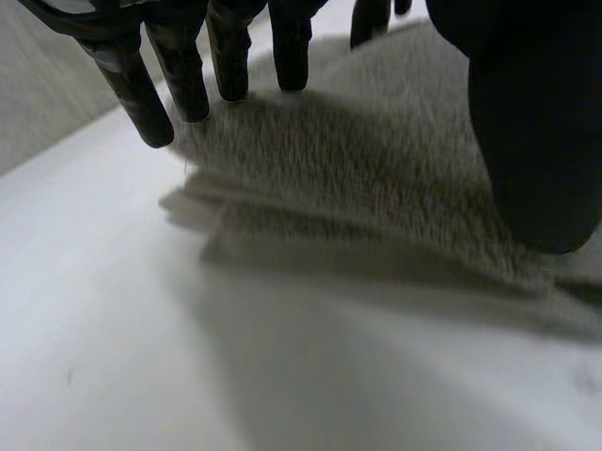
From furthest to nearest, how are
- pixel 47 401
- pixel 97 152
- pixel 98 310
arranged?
pixel 97 152
pixel 98 310
pixel 47 401

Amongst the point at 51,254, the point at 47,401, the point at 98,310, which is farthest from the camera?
the point at 51,254

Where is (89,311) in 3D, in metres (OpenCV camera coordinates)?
(-0.117, 0.046, 0.203)

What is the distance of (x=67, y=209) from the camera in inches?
12.70

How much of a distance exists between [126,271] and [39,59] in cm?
49.2

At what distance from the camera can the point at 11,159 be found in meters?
0.538

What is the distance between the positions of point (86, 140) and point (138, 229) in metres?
0.333

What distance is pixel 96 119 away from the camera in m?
0.593

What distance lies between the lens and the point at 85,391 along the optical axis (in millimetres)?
163

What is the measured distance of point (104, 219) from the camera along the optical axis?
0.281 meters

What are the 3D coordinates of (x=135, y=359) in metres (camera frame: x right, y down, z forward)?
(-0.075, 0.060, 0.167)

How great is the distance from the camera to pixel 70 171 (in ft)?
1.354

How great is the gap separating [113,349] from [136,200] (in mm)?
139

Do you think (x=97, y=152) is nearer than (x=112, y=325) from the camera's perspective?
No

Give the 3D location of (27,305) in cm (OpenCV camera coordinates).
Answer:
(-17.1, 4.8, 22.8)

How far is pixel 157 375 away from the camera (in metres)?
0.157

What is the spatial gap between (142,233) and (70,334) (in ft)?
0.247

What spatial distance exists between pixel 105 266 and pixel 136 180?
10.6cm

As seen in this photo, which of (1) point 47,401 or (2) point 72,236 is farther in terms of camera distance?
(2) point 72,236

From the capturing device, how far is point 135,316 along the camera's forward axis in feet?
0.616

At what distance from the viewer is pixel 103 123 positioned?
1.786ft

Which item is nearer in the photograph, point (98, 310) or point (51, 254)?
point (98, 310)

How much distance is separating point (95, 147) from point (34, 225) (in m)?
0.163
